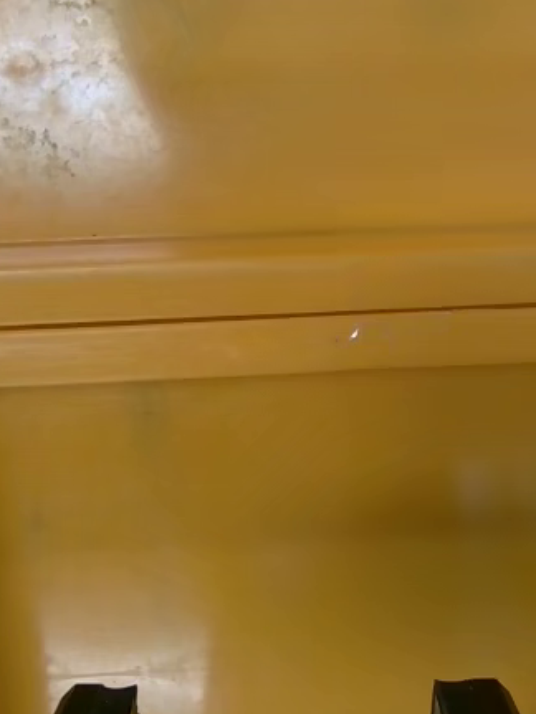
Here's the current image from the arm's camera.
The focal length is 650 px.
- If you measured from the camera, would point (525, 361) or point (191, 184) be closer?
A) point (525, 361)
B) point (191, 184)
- A) point (525, 361)
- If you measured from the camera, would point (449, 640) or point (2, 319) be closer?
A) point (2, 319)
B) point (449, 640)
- A) point (2, 319)
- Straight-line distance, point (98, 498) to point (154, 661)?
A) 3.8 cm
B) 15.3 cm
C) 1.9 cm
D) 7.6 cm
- D) 7.6 cm
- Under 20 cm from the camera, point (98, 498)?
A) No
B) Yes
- A) No
